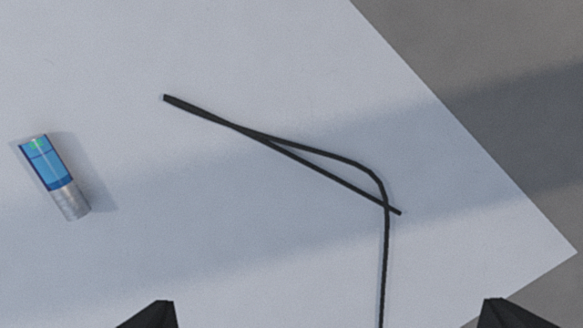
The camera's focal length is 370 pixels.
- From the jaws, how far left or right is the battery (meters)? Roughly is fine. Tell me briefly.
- Maybe 0.14 metres left.
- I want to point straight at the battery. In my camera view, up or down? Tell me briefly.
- Up, toward the battery.
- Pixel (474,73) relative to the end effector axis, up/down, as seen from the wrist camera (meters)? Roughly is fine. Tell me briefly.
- I'd say 0.07 metres up.
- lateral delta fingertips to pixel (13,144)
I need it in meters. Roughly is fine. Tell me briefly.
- About 0.17 metres left.
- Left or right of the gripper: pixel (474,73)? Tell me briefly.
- Right!
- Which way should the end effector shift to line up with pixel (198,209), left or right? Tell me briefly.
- Confirmed: left.
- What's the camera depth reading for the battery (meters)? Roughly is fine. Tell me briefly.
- The depth is 0.20 metres.
